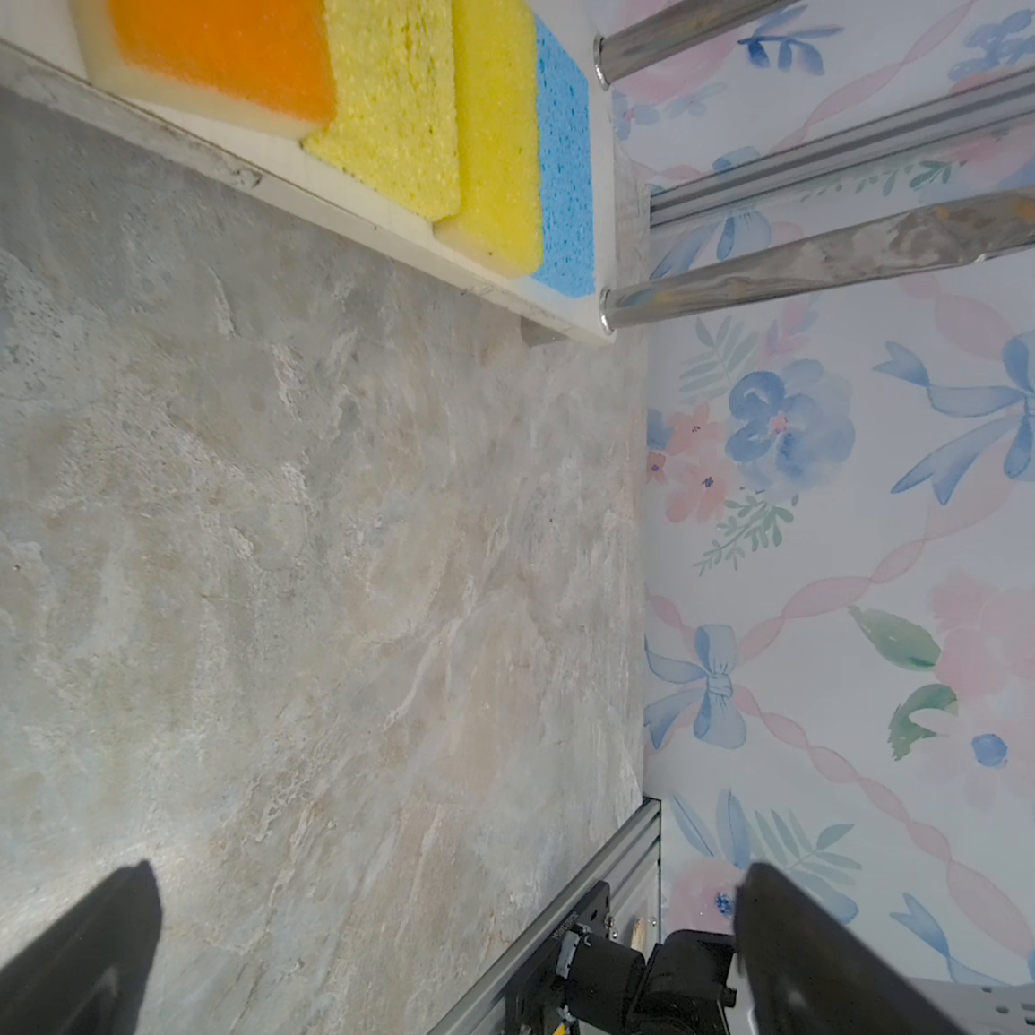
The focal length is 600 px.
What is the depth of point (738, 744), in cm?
74.5
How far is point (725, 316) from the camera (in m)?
0.768
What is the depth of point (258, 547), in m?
0.272
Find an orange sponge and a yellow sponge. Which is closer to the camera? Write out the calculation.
Orange sponge: at (228, 61), depth ≈ 16.1 cm
Yellow sponge: at (390, 136), depth ≈ 21.8 cm
Compare the depths: 16.1 < 21.8
Closer: orange sponge
